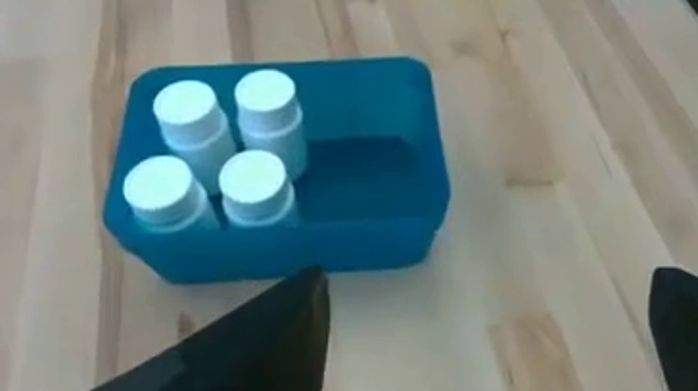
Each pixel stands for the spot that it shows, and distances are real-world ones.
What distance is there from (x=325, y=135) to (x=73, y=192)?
0.199 metres

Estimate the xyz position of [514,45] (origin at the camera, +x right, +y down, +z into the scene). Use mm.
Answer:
(163, -148, 591)

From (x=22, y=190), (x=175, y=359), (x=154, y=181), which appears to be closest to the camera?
(x=175, y=359)

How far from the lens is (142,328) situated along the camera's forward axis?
43.0 centimetres

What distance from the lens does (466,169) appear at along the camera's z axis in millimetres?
488

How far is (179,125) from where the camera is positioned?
0.412m

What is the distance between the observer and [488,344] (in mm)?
403

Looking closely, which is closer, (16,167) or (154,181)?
(154,181)

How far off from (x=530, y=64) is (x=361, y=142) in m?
0.194

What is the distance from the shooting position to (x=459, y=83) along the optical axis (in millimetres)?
558

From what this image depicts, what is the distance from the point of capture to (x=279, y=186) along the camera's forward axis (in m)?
0.395

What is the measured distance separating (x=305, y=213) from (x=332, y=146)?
66mm

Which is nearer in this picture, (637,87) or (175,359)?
(175,359)

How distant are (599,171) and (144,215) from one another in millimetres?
337

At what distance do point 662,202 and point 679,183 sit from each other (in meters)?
0.028

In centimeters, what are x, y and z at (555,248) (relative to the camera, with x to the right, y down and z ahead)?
(15.2, 3.9, 44.2)

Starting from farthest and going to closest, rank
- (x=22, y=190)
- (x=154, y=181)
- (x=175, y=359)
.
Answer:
(x=22, y=190), (x=154, y=181), (x=175, y=359)

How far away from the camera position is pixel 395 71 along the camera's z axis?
1.477ft

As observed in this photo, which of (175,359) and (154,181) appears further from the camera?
(154,181)

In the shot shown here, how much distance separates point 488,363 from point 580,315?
0.074 m

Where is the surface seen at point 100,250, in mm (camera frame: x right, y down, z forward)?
(-175, 39, 473)

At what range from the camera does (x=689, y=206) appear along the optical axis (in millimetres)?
456

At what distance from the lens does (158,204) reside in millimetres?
380
